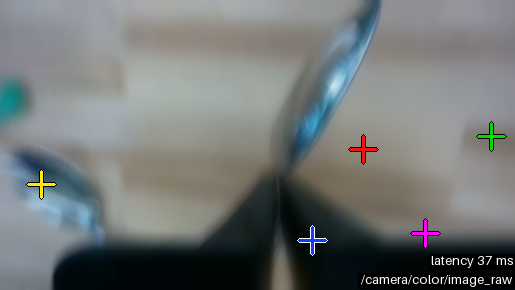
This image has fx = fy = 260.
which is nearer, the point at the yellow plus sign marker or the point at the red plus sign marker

point at the red plus sign marker

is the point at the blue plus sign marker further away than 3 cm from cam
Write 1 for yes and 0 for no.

1

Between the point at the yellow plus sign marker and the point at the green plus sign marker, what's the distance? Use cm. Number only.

25.2

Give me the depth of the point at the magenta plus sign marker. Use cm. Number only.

13.5

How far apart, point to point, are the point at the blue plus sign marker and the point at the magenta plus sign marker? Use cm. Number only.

10.7

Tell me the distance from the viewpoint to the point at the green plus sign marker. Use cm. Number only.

12.4

